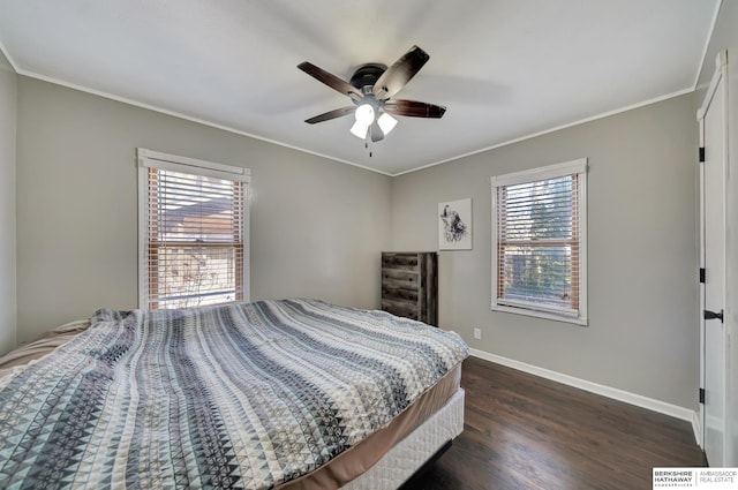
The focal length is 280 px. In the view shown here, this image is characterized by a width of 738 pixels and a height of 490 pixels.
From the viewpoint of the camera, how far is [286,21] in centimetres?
149

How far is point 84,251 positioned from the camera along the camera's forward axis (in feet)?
7.01

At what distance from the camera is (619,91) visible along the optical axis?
85.0 inches

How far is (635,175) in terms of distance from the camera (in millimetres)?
2391

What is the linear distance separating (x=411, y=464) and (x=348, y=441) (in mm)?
585

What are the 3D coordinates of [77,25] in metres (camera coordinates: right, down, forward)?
(-1.60, -1.20, 1.54)

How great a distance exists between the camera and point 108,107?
2232mm

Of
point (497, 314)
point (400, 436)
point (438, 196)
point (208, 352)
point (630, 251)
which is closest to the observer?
point (400, 436)

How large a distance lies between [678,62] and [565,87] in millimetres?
607

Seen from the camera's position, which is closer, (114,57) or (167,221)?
(114,57)

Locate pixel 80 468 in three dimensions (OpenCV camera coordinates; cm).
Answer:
(-74, 57, 72)

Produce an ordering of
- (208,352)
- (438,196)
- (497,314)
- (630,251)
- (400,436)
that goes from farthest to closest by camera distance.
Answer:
(438,196), (497,314), (630,251), (208,352), (400,436)

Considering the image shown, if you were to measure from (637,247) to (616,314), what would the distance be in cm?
61

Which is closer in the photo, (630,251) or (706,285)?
(706,285)

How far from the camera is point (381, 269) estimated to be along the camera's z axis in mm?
4250

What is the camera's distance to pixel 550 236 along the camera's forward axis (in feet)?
9.44

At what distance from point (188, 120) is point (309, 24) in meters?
1.75

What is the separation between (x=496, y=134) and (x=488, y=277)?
1.61m

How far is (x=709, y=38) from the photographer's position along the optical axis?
158cm

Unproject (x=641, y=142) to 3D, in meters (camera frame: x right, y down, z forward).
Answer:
(2.30, -0.87, 2.36)

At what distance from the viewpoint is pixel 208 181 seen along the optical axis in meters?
2.71

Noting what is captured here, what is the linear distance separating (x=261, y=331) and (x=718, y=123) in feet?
9.97
